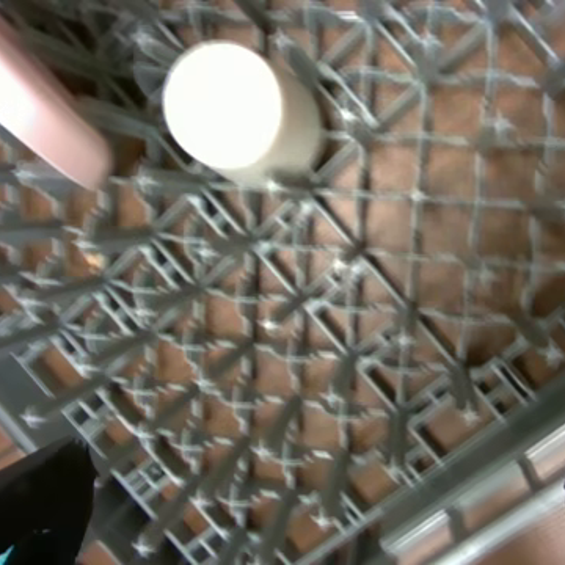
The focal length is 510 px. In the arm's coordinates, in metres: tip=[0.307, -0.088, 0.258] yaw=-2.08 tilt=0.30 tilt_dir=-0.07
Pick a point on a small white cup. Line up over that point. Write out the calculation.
Small white cup: pixel (242, 115)
Going straight down, the gripper lands at: (381, 274)
Gap right in the picture: about -0.064 m
Gap up in the picture: about 0.088 m
Picture right, in the arm's axes = (cos(yaw), sin(yaw)) = (cos(-2.08), sin(-2.08)) = (-0.487, -0.873)
Picture up, in the arm's axes = (-sin(yaw), cos(yaw)) = (0.873, -0.487)
Move = gap right * picture right + gap up * picture up = -0.064 * (-0.487, -0.873) + 0.088 * (0.873, -0.487) = (0.108, 0.013) m
Target = tip + move = (0.307, -0.088) + (0.108, 0.013) = (0.415, -0.075) m
Length of the move = sqrt(0.108^2 + 0.013^2) = 0.109 m
Lined up before moving (within 0.02 m)? 0.109 >= 0.02, so no
